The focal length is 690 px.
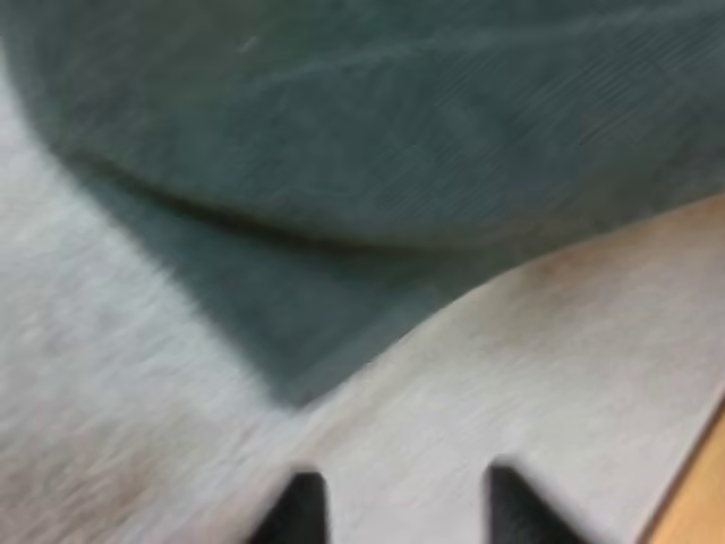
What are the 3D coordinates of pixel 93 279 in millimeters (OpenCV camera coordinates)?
(-88, -1, 215)

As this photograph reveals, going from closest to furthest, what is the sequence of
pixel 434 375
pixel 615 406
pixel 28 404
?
pixel 28 404
pixel 434 375
pixel 615 406

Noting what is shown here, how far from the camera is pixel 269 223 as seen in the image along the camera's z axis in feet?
0.60

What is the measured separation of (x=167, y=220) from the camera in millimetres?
170

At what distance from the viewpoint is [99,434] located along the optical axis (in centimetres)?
20.9

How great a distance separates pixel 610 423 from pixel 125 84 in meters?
0.25

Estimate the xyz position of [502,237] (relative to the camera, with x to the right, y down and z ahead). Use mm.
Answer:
(39, -14, 215)

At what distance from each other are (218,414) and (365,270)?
75 millimetres

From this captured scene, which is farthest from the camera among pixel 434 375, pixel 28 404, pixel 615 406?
pixel 615 406

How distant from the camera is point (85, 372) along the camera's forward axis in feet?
0.69

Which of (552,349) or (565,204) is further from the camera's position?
(552,349)

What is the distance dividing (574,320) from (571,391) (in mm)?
33

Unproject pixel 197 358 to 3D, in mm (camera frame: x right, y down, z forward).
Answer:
(-59, 25, 228)

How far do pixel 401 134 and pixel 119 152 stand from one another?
79 millimetres

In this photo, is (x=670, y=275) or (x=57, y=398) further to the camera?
(x=670, y=275)

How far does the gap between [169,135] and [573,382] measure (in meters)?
0.21

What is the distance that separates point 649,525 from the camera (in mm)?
325

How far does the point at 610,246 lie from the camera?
338 millimetres

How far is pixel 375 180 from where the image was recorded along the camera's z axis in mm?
196

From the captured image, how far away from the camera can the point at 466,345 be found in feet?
0.93

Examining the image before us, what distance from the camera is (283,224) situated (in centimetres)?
18.3

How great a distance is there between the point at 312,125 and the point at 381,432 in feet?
0.39

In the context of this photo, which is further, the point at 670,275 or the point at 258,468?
the point at 670,275
